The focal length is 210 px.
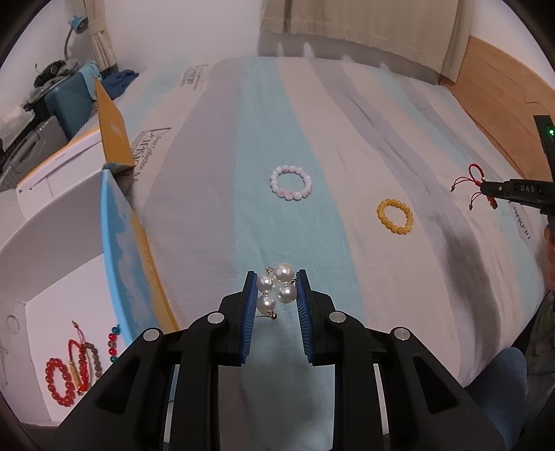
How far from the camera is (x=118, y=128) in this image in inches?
10.29

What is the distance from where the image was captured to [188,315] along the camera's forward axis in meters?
0.208

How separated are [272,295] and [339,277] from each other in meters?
0.150

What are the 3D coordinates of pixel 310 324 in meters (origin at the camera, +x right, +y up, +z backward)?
(0.014, -0.038, -0.077)

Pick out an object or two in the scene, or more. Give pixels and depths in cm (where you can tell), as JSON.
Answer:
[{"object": "yellow bead bracelet", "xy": [395, 216]}, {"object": "open white box", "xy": [66, 288]}, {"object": "wooden floor", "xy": [503, 90]}, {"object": "pink bead bracelet", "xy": [290, 182]}, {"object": "white pearl bracelet", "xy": [276, 288]}, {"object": "yellow box", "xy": [113, 132], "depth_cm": 21.8}]

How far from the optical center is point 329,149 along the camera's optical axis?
40.0 cm

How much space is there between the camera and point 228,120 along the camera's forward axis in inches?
18.26

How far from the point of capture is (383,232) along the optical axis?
281 millimetres

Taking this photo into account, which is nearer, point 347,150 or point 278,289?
point 278,289

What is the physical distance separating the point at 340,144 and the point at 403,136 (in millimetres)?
244

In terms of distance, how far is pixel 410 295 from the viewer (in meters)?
0.227

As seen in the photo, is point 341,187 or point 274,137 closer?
point 341,187

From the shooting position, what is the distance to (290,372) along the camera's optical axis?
0.180 metres

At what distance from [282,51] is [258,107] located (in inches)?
27.40

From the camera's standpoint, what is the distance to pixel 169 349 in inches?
2.43

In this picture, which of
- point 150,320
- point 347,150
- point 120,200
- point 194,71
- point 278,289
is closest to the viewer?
point 278,289

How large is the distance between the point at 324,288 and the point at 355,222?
0.360ft

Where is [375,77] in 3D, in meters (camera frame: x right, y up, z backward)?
(0.492, 0.741, -0.769)
